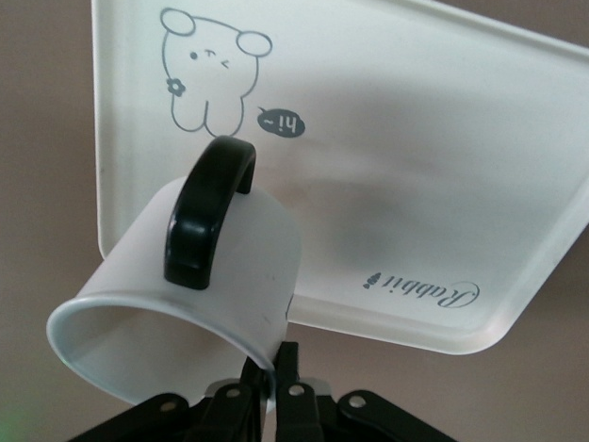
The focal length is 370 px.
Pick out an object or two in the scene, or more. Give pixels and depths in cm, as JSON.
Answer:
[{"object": "tray", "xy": [417, 175], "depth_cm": 22.9}, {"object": "white cup", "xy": [230, 278], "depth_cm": 14.4}]

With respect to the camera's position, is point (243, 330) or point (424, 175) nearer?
point (243, 330)

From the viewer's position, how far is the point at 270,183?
236mm

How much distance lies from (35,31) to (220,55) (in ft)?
0.334

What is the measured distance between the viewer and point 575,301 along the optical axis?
27.2cm

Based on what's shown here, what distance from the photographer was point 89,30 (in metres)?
0.200

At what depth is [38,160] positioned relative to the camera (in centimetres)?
23.7

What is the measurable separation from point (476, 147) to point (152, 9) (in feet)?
0.648

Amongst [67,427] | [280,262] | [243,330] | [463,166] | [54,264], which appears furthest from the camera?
[67,427]

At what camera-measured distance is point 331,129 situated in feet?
0.716

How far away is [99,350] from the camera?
17.4 centimetres

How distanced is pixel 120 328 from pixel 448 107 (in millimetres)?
214

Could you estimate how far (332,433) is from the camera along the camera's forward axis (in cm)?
10.7

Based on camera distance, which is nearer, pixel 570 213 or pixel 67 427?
pixel 570 213

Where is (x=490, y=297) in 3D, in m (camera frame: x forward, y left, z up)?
(0.272, -0.148, -0.058)

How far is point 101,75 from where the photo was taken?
203 millimetres

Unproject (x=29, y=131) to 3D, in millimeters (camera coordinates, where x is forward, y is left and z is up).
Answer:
(228, 165, 56)

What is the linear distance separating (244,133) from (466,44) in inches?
5.16
